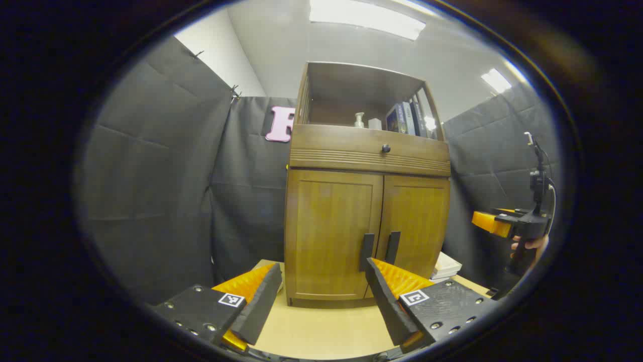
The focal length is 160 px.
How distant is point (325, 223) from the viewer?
0.48 m

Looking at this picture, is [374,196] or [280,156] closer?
[374,196]

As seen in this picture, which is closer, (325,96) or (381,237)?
(381,237)

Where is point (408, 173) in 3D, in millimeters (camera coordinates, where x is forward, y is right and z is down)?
(496, 300, -33)

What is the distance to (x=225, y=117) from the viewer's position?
3.433 feet

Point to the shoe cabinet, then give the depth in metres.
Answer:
(366, 201), 0.491 metres

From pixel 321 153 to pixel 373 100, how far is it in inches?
27.85

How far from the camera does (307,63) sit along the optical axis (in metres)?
0.59

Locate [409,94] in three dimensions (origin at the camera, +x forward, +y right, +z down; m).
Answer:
(0.702, 0.517, -0.586)

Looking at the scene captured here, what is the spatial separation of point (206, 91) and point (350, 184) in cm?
119.8

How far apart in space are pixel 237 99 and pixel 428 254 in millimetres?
1762

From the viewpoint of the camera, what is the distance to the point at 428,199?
1.608 ft

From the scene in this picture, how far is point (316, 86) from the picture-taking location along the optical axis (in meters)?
0.81

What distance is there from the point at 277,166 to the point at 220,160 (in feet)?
1.50

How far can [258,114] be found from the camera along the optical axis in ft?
3.57

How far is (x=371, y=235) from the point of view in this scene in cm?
46.4

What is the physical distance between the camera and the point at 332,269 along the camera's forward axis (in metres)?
0.48

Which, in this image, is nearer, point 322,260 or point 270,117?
point 322,260
